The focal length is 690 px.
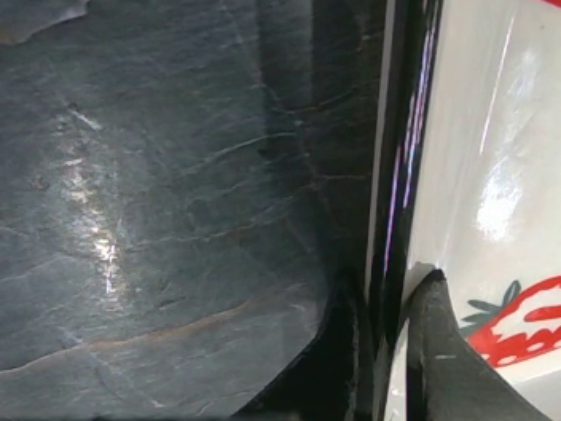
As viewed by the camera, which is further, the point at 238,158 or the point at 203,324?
the point at 203,324

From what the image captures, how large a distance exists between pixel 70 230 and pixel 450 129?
0.064 m

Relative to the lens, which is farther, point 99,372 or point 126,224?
point 99,372

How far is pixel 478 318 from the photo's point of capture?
17.0 centimetres

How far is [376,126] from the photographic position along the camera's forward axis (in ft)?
0.377

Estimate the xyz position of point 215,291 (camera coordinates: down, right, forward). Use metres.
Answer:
(0.016, -0.012, 0.140)

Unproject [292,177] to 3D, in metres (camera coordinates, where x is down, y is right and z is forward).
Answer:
(-0.006, 0.002, 0.120)

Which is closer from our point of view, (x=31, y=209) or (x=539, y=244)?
(x=31, y=209)

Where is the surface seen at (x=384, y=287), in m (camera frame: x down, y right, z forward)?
(0.015, 0.020, 0.130)

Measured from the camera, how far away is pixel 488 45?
104 millimetres

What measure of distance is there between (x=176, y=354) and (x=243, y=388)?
0.027m

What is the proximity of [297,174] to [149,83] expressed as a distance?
31 millimetres

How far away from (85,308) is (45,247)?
19 mm

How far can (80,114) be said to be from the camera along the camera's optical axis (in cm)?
10.0

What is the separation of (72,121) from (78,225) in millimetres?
22

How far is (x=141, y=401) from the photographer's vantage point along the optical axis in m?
0.166

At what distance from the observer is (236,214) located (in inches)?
4.86

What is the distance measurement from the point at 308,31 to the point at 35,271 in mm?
62

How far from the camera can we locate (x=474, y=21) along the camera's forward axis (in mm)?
99

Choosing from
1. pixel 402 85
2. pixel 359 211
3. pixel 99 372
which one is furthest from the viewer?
pixel 99 372

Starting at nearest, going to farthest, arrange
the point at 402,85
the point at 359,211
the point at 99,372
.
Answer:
the point at 402,85, the point at 359,211, the point at 99,372

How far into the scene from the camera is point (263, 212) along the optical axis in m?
0.125

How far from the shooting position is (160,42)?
3.69 inches
